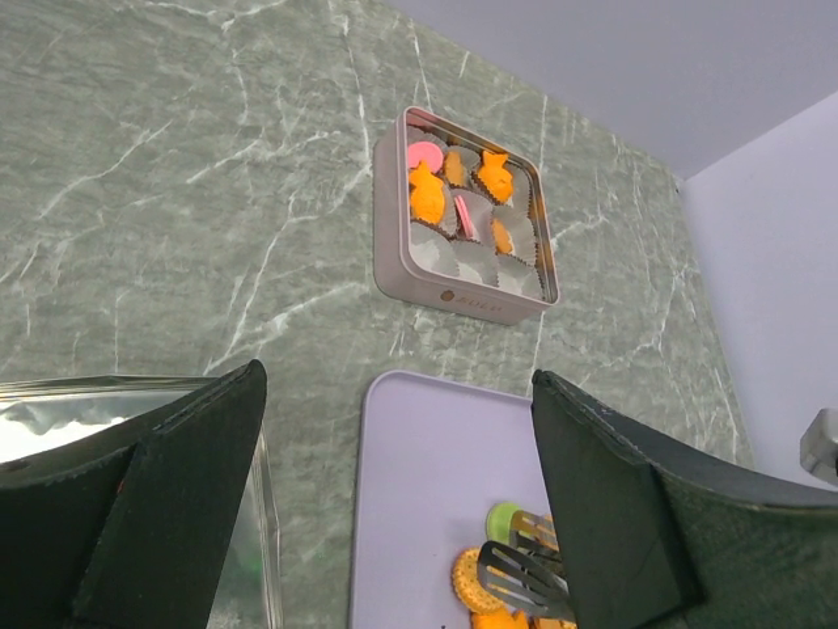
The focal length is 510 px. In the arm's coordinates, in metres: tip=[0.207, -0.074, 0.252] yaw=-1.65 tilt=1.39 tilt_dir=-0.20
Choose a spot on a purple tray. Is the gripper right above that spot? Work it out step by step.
Purple tray: at (449, 451)
Spot straight below the gripper: (200, 482)
Gap right in the picture ~ 0.197 m
Gap up in the picture ~ 0.046 m
Picture right, in the arm's axes = (cos(yaw), sin(yaw)) = (cos(-1.65), sin(-1.65)) = (-0.079, -0.997)
Picture up, in the arm's axes = (-sin(yaw), cos(yaw)) = (0.997, -0.079)
Move = gap right * picture right + gap up * picture up = 0.197 * (-0.079, -0.997) + 0.046 * (0.997, -0.079) = (0.030, -0.200) m
New position = tip + move = (0.207, -0.074) + (0.030, -0.200) = (0.237, -0.274) m
Length of the move = sqrt(0.030**2 + (-0.200)**2) = 0.202 m
Lined up (within 0.02 m)? 0.202 >= 0.02, so no
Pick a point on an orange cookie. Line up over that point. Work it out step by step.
Orange cookie: at (469, 590)
Spot straight below the gripper: (200, 482)
Gap right in the picture ~ 0.202 m
Gap up in the picture ~ -0.060 m
Picture right, in the arm's axes = (cos(yaw), sin(yaw)) = (cos(-1.65), sin(-1.65)) = (-0.079, -0.997)
Picture up, in the arm's axes = (-sin(yaw), cos(yaw)) = (0.997, -0.079)
Move = gap right * picture right + gap up * picture up = 0.202 * (-0.079, -0.997) + (-0.060) * (0.997, -0.079) = (-0.076, -0.197) m
New position = tip + move = (0.207, -0.074) + (-0.076, -0.197) = (0.131, -0.271) m
Length of the move = sqrt((-0.076)**2 + (-0.197)**2) = 0.211 m
Already lined up (within 0.02 m)? 0.211 >= 0.02, so no
